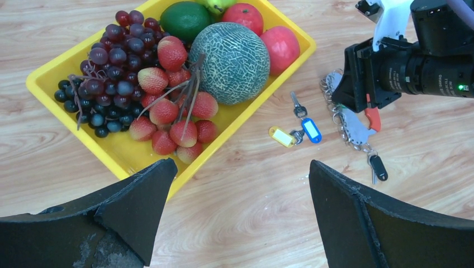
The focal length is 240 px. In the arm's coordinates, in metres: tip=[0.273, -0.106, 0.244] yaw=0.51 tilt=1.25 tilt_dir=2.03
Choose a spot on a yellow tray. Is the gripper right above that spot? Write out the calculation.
Yellow tray: at (120, 153)
Where the gripper would land: (215, 200)
Gap right in the picture ≈ -0.145 m
Gap up in the picture ≈ 0.063 m
Picture right, in the arm's axes = (cos(yaw), sin(yaw)) = (cos(0.51), sin(0.51)) = (0.873, 0.488)
Picture up, in the arm's axes = (-sin(yaw), cos(yaw)) = (-0.488, 0.873)
Move = gap right · picture right + gap up · picture up = -0.145 · (0.873, 0.488) + 0.063 · (-0.488, 0.873) = (-0.157, -0.016) m
Target = tip + move = (0.273, -0.106) + (-0.157, -0.016) = (0.116, -0.122) m
Length of the move = √((-0.157)² + (-0.016)²) = 0.158 m
Lined up (within 0.02 m)? 0.158 ≥ 0.02, so no
